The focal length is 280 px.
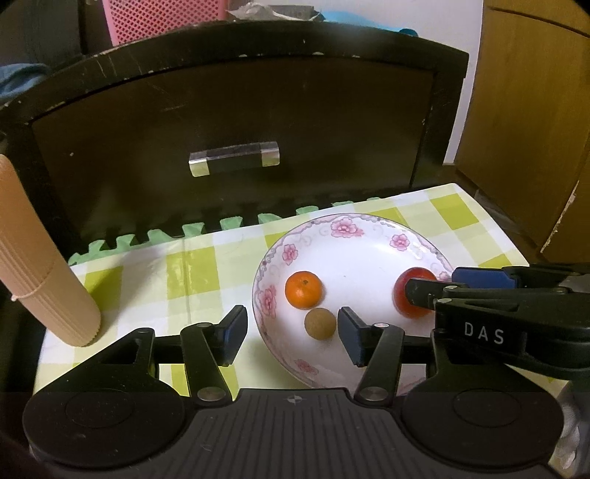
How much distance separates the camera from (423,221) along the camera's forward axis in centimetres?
32.0

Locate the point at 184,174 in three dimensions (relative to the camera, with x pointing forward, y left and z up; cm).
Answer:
(27.4, 11.8, 8.0)

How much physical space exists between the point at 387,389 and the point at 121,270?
0.303m

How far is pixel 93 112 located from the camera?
0.193 meters

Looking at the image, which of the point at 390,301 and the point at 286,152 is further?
the point at 286,152

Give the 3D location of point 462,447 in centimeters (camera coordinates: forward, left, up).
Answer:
(3.7, -3.4, -4.0)

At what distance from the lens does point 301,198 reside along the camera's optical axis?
13.04 inches

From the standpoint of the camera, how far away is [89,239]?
29.2 cm

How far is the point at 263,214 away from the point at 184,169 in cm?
11.0

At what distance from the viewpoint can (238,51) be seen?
0.196 meters

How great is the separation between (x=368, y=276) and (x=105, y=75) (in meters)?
0.324

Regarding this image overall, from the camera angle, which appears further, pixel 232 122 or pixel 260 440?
pixel 232 122

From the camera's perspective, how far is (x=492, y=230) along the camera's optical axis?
0.307 meters

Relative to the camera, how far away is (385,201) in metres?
0.341

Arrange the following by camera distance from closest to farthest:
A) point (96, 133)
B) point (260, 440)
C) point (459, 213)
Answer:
1. point (260, 440)
2. point (96, 133)
3. point (459, 213)

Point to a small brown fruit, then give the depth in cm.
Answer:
(320, 323), 21.2 cm

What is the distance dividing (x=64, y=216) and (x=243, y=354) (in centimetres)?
28.4

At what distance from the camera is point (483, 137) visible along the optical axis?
0.665m
